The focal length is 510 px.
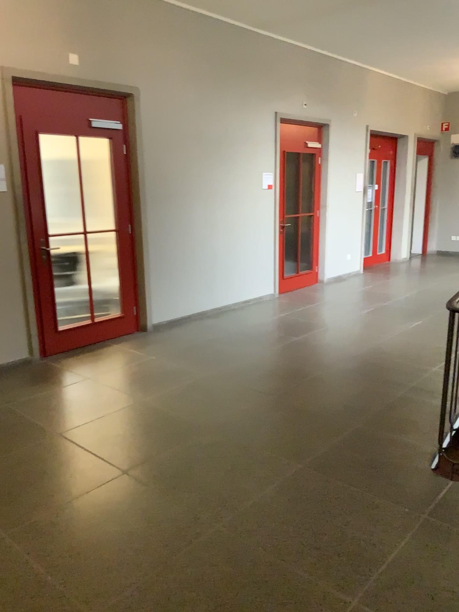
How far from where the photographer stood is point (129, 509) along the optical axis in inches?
95.9

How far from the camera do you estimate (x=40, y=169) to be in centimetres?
447

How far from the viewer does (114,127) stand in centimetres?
489

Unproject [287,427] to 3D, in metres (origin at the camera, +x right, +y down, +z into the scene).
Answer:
(0.38, 0.83, 3.27)

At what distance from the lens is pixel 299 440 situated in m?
3.11

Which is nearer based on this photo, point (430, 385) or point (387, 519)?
point (387, 519)

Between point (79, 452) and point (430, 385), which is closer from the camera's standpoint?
point (79, 452)

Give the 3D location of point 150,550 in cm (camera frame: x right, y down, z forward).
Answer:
(-33, 107, 217)

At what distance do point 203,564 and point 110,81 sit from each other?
4.25 metres

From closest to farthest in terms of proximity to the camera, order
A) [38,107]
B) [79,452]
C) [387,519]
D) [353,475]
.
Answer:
[387,519], [353,475], [79,452], [38,107]

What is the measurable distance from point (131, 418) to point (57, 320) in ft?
5.91

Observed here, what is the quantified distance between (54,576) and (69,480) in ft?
2.27

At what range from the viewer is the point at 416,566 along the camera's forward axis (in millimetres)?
2055

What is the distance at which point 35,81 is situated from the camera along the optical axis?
4.25 meters

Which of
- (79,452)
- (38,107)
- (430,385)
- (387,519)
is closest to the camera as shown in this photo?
(387,519)

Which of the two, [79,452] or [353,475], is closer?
[353,475]

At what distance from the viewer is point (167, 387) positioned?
396cm

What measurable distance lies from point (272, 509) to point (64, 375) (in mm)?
2415

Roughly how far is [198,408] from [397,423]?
1333 mm

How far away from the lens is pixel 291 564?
207 centimetres

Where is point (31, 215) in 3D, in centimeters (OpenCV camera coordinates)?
(-170, -73, 439)

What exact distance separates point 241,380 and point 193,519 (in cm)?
179

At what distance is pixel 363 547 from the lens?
216cm
